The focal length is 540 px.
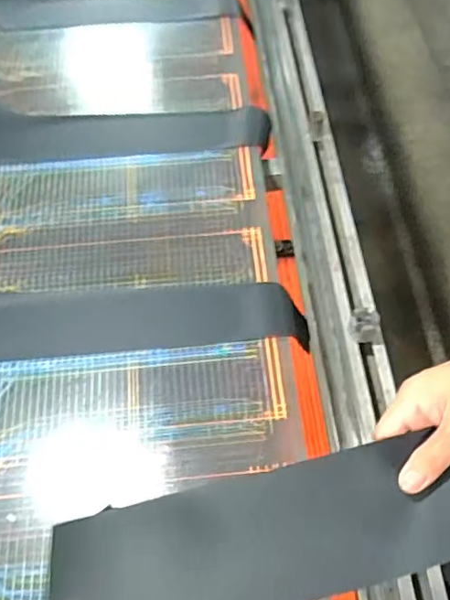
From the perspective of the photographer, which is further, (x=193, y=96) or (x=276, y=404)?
(x=193, y=96)

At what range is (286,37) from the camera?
1.132 m

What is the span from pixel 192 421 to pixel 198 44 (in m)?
0.876

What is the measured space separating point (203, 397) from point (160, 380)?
0.062 meters

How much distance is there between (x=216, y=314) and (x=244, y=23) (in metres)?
0.726

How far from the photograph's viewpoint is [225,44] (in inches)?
48.74

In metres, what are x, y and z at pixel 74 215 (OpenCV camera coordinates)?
(-0.231, -0.119, 0.905)

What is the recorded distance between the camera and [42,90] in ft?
3.587

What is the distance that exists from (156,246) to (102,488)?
0.381m

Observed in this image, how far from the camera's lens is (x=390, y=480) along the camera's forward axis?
37.8 centimetres

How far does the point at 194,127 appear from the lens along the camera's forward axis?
1.047 metres

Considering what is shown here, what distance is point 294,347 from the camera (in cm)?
73.7

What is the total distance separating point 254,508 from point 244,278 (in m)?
0.478

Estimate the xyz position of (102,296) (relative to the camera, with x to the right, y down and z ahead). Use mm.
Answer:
(-170, 4, 792)

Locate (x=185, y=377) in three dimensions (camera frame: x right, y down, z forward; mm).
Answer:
(-51, 107, 710)

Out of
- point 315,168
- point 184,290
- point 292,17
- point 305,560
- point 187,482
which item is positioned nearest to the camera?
point 305,560

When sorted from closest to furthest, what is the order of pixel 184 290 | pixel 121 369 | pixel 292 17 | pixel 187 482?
pixel 187 482 → pixel 121 369 → pixel 184 290 → pixel 292 17

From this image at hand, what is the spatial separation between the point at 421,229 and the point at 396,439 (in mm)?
1546

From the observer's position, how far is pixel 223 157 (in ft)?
3.146

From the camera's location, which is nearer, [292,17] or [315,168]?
[315,168]

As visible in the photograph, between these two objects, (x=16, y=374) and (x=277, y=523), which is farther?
(x=16, y=374)

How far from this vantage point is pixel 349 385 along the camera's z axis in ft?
2.182

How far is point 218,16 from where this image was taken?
4.039 feet
